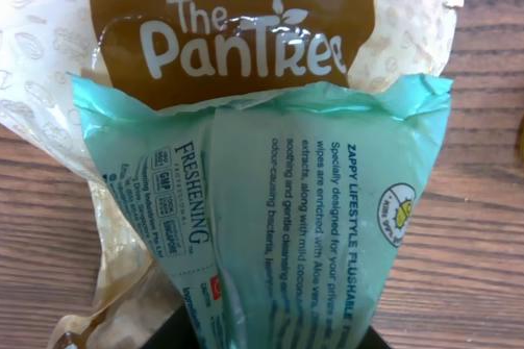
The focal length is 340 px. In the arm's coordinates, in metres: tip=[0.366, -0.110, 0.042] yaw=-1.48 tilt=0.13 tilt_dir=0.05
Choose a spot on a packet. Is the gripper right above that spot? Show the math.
Packet: pixel (266, 181)
Going straight down, the gripper lands at: (262, 231)
Gap right in the image ≈ 0.001 m
Gap up in the image ≈ 0.041 m
Image right, in the arm's axes = (cos(yaw), sin(yaw)) = (cos(-1.48), sin(-1.48)) = (0.091, -0.996)
Image up, in the arm's axes = (-sin(yaw), cos(yaw)) = (0.996, 0.091)
Move = gap right · image right + gap up · image up = 0.001 · (0.091, -0.996) + 0.041 · (0.996, 0.091) = (0.041, 0.003) m
New position = tip + move = (0.366, -0.110) + (0.041, 0.003) = (0.407, -0.107) m
Length of the move = √(0.041² + 0.003²) = 0.041 m
Lined up (within 0.02 m)? 0.041 ≥ 0.02, so no
